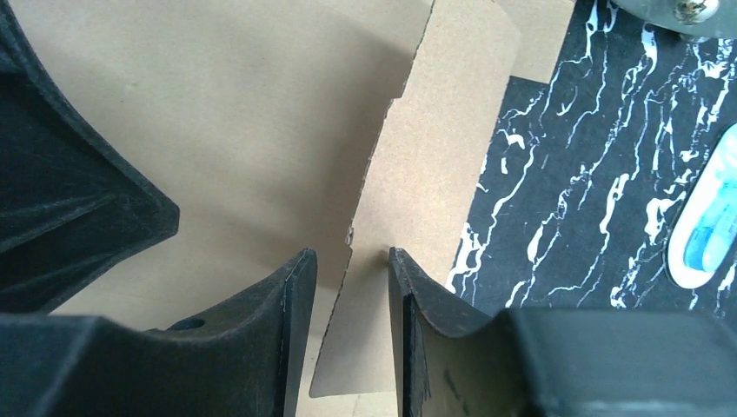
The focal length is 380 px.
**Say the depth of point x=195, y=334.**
~6.2 centimeters

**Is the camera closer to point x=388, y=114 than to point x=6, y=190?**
no

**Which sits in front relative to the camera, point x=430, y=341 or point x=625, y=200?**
point x=430, y=341

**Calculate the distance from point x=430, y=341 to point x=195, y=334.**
~3.9 centimeters

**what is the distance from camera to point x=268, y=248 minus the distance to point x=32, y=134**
~12.1 centimeters

